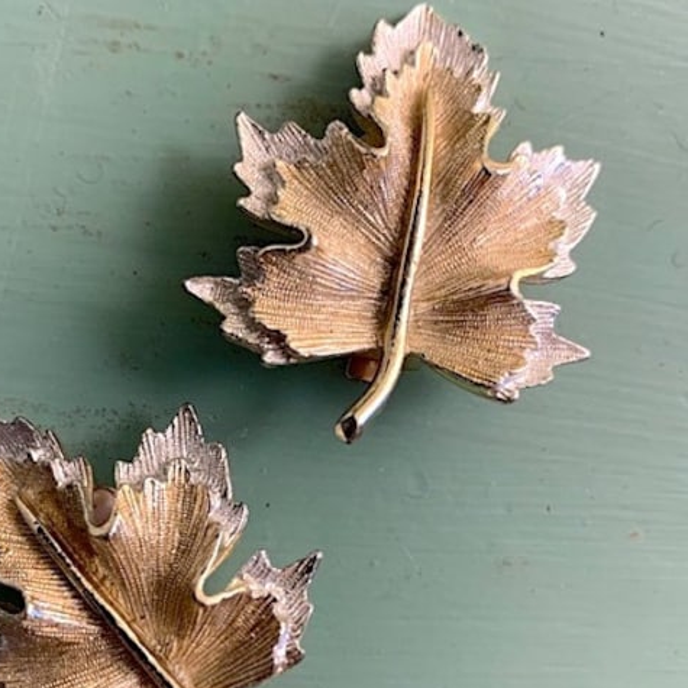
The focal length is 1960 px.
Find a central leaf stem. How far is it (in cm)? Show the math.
Location: (399, 286)
Edge pixels: (355, 439), (428, 91)
Span in the image = sqrt((428 - 355)^2 + (439 - 91)^2) = 356 px
Actual span: about 2.5 cm
Distance = focal length * actual span / span in the image = 1960 * 2.5 / 356 = 13.8 cm
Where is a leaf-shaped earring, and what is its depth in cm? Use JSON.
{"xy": [115, 607], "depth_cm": 13.5}
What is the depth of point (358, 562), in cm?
14.3
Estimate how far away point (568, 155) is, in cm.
14.2
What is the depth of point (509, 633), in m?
0.144
